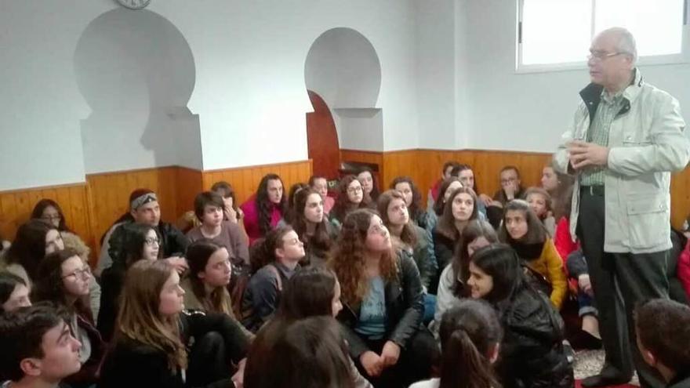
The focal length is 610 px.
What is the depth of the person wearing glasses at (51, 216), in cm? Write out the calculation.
Endpoints: (31, 213), (71, 231)
Actual size ≈ 33.2 cm
Apparent size = √((71 - 31)² + (231 - 213)²) = 44 px
Distance from the camera = focal length × actual size / apparent size = 610 × 33.2 / 44 = 460.3 cm
